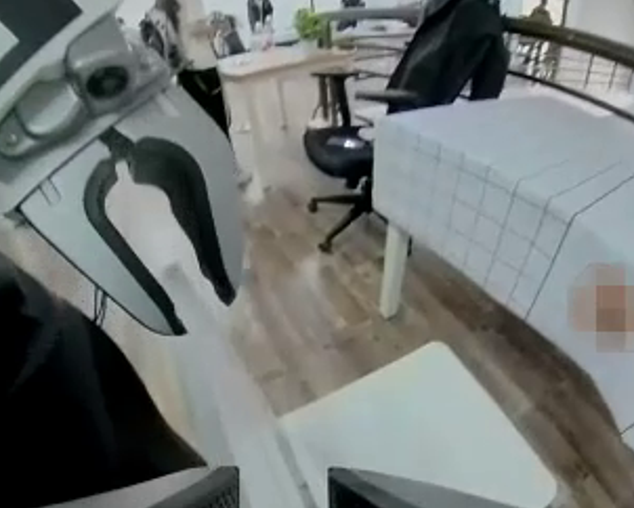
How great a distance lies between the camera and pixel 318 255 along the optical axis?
1.57m

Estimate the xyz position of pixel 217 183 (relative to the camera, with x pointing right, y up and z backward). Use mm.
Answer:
(-49, 36, -154)

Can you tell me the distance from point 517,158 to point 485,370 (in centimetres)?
78.9

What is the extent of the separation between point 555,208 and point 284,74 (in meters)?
1.72

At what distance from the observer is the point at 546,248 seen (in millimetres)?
510

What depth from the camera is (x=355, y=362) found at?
1099 mm

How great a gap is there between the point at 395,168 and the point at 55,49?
81.2 cm

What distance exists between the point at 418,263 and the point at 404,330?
41.2 cm

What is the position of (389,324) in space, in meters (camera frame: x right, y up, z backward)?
(0.290, -0.273, -1.222)

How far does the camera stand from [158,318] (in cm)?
13.9

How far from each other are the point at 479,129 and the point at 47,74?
2.730 feet

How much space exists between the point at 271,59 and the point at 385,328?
1.84 m

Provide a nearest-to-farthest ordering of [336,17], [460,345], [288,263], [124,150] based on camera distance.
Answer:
[124,150], [460,345], [288,263], [336,17]

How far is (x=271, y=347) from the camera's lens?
1.16 m

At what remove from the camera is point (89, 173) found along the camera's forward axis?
123 mm

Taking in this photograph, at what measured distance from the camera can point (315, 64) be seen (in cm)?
184.4

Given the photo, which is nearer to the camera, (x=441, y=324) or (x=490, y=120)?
(x=490, y=120)

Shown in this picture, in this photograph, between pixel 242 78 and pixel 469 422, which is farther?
pixel 242 78

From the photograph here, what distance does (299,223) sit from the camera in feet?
5.84

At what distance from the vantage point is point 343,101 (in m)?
1.60

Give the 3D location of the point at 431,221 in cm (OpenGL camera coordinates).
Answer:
(28.4, 8.5, -78.3)

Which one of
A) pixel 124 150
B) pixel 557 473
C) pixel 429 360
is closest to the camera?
pixel 124 150

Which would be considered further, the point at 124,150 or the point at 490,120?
the point at 490,120
